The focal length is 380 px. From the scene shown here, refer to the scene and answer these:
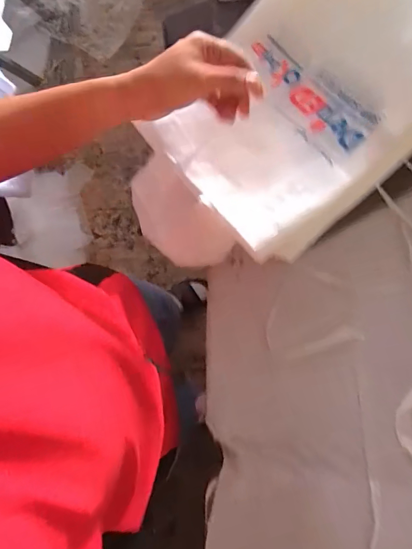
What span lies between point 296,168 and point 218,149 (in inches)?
4.42

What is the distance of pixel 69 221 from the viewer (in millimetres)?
1471

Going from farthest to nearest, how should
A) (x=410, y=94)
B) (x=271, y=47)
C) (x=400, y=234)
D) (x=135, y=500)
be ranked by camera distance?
(x=400, y=234) > (x=271, y=47) > (x=410, y=94) > (x=135, y=500)

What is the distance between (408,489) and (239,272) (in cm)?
38.5

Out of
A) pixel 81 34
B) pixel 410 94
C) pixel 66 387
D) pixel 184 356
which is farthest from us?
pixel 81 34

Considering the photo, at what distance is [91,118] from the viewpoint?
363 mm

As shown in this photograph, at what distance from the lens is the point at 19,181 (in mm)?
1043

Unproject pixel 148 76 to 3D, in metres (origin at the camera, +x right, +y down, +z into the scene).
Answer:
(-0.055, -0.191, 0.344)

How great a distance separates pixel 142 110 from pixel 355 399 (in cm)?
51.4

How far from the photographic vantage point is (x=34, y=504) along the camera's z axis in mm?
235

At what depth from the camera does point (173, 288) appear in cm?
138.6

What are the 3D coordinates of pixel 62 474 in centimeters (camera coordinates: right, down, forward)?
(-9.4, 12.9, 26.3)

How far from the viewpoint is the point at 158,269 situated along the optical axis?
1.427 meters

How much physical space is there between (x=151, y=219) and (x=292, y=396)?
1.180ft

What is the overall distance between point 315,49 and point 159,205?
1.085 feet

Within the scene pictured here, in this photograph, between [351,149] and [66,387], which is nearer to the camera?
[66,387]

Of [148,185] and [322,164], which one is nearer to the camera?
[322,164]

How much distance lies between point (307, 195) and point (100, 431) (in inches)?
13.40

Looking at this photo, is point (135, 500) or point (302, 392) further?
point (302, 392)

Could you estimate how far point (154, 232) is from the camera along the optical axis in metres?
0.599

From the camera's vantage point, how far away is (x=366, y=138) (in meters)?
0.480

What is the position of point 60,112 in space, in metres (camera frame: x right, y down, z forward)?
(-0.141, -0.158, 0.349)

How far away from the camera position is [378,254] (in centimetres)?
61.5
